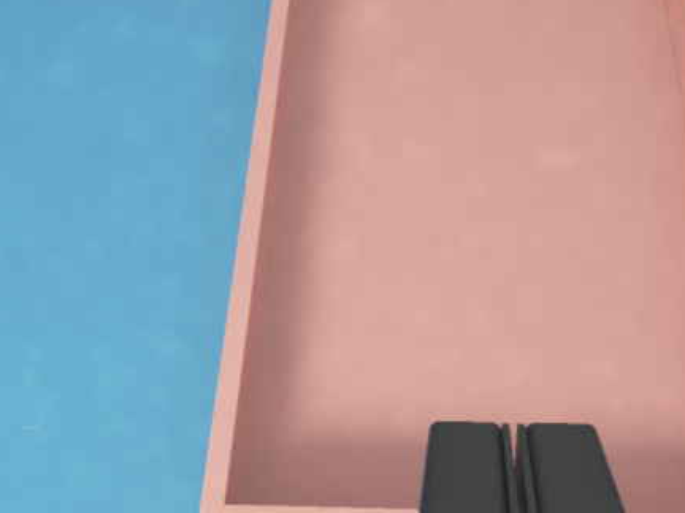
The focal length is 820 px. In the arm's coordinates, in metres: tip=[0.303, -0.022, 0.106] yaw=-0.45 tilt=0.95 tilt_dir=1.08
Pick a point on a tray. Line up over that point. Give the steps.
Tray: at (493, 231)
Going straight down, the gripper lands: below the image
Error right in the image ≈ 0.013 m
Error up in the image ≈ 0.092 m
Image right, in the arm's axes = (cos(yaw), sin(yaw)) = (cos(-0.45), sin(-0.45)) = (0.900, -0.435)
Image up, in the arm's axes = (-sin(yaw), cos(yaw)) = (0.435, 0.900)
Move = error right · image right + error up · image up = 0.013 · (0.900, -0.435) + 0.092 · (0.435, 0.900) = (0.052, 0.077) m
New position = tip + move = (0.303, -0.022) + (0.052, 0.077) = (0.355, 0.055) m
Length of the move = √(0.052² + 0.077²) = 0.093 m
Already lined up (within 0.02 m)? 0.093 ≥ 0.02, so no
